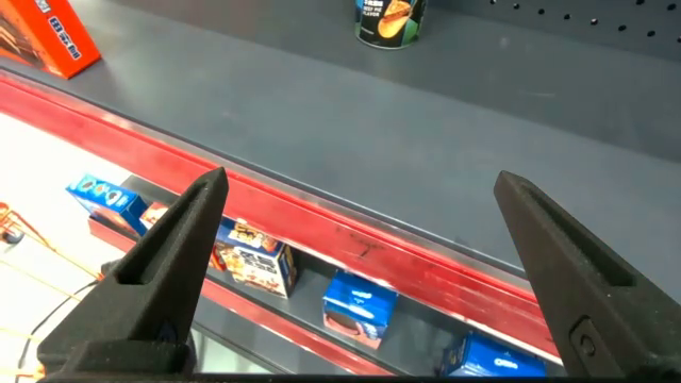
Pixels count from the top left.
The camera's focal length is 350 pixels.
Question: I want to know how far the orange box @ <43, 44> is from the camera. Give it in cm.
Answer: 29.2

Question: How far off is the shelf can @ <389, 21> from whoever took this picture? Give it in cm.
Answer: 34.3

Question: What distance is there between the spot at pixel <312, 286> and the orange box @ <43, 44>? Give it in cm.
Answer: 46.9

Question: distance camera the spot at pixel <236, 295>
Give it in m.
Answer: 0.597

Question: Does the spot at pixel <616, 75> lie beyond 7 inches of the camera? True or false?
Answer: true

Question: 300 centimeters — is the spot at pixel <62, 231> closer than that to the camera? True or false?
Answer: true

